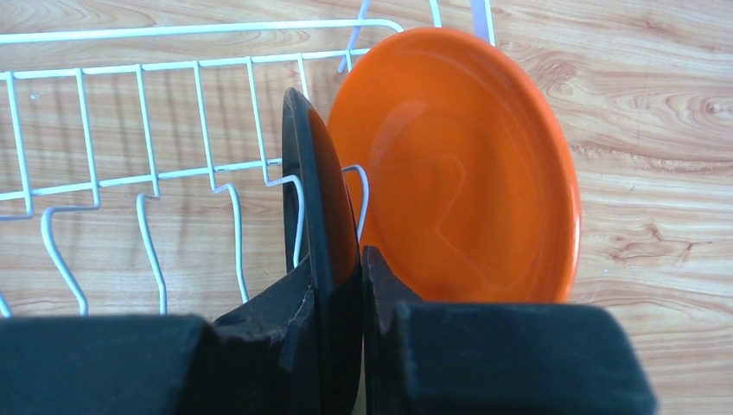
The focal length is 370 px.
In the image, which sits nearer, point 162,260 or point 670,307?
point 162,260

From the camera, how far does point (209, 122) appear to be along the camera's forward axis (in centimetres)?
23.3

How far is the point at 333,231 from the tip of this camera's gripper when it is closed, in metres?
0.04

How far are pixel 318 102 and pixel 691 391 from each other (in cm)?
39.3

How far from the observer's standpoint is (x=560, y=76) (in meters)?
0.29

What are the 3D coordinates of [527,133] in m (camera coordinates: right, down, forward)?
(0.053, -0.023, 0.119)

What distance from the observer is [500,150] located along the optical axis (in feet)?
0.43

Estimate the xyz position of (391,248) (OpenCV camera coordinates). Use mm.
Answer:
(15, 22, 192)

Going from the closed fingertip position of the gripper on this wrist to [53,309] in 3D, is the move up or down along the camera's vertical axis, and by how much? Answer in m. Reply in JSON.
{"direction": "down", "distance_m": 0.042}

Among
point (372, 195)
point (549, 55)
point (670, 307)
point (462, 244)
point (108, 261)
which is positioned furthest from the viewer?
point (670, 307)

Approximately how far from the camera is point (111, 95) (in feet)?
0.72

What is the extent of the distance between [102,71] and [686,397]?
19.92 inches

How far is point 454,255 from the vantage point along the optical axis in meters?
0.16

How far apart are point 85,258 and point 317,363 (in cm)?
19.9

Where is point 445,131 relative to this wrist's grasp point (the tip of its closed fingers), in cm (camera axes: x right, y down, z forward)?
(4.0, -4.8, 0.3)

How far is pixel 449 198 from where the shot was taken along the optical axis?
161 mm

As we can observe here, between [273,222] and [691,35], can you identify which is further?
[691,35]

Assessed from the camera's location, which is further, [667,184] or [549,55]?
[667,184]

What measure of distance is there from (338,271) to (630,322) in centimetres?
31.6

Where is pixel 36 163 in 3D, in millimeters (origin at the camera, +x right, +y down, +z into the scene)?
(-188, -24, 212)

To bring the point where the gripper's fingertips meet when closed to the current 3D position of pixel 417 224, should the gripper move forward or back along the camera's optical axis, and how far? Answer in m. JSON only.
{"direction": "forward", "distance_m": 0.030}

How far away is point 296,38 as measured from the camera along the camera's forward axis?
0.25 metres

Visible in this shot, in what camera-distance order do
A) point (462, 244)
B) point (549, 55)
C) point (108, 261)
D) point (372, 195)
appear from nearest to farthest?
point (462, 244)
point (372, 195)
point (108, 261)
point (549, 55)

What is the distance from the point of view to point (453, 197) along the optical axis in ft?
0.52

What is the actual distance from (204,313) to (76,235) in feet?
0.28

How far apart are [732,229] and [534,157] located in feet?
1.15

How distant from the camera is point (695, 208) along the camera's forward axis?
1.055ft
